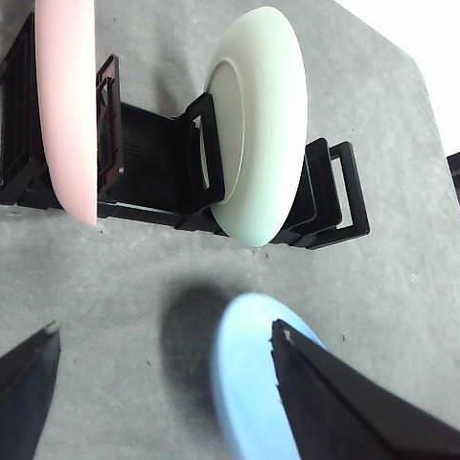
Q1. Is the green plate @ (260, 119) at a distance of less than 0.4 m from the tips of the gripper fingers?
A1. Yes

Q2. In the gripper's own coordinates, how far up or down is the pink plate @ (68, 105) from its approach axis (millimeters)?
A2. up 53

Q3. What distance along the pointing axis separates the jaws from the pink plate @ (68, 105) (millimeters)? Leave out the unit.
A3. 120

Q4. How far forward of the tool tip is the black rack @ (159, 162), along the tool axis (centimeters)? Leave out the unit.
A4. 32.9

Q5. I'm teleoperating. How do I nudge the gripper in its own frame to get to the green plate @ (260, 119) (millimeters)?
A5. right 64, then up 37, then forward 207

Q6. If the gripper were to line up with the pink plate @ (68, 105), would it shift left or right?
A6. left

